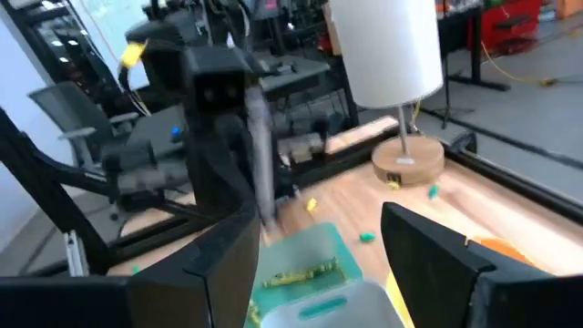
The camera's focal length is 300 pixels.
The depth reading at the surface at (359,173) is 653 mm.
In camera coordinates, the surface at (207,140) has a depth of 222 mm.
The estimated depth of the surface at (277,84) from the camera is 983 mm.
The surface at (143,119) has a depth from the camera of 1390 mm.
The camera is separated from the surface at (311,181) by 665 mm.
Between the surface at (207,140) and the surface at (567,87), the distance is 3262 mm.
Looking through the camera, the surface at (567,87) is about 2440 mm away.
